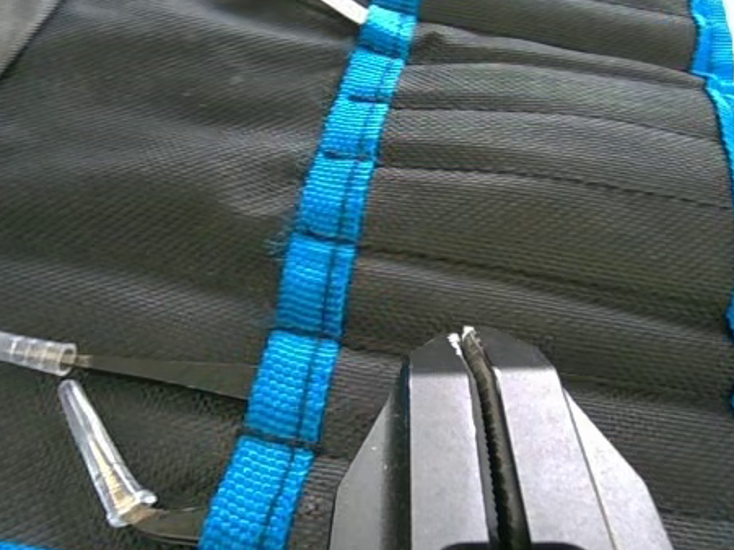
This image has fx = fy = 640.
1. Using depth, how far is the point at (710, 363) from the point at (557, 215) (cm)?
Roughly 3.7 centimeters
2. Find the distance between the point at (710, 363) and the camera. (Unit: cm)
Roughly 10.7 centimeters
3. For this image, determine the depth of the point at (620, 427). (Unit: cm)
Roughly 10.3 centimeters
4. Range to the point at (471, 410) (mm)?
Roughly 70 millimeters
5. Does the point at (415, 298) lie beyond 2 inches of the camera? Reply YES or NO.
YES
